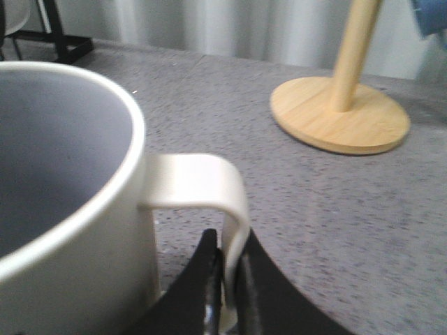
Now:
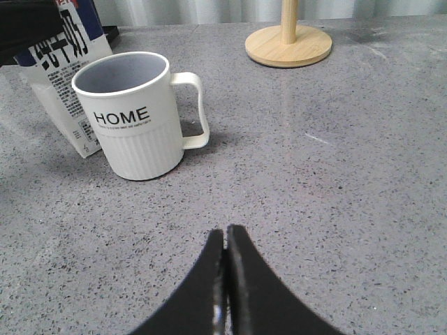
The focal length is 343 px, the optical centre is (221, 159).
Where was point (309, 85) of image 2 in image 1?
[381, 199]
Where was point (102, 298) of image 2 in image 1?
out of view
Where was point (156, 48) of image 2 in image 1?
[138, 80]
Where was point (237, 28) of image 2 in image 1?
[258, 70]
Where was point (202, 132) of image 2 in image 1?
hidden
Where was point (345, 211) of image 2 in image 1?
out of view
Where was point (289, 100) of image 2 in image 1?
[349, 229]
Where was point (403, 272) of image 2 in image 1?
out of view
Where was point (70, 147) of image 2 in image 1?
out of view
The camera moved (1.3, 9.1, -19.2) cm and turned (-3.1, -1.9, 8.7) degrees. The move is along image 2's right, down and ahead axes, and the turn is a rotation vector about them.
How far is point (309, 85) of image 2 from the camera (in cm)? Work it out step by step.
In image 1: (381, 199)
Lens distortion: small
Without the rotation = (381, 199) rotated by (3.1, 1.9, -8.7) degrees = (397, 155)
Disparity in x = 397 - 309 = 88 px
Pixels from centre = 397 - 221 = 176 px
Depth = (focal length * move right - pixels from centre * move ahead) / disparity = (343 * 1.3 - 176 * (-19.2)) / 88 = (445.9 - (-3379.2)) / 88 = 3825.1 / 88 = 43.5 cm
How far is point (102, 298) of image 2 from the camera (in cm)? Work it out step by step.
In image 1: out of view, so can't triangulate
Depth: about 24.1 cm
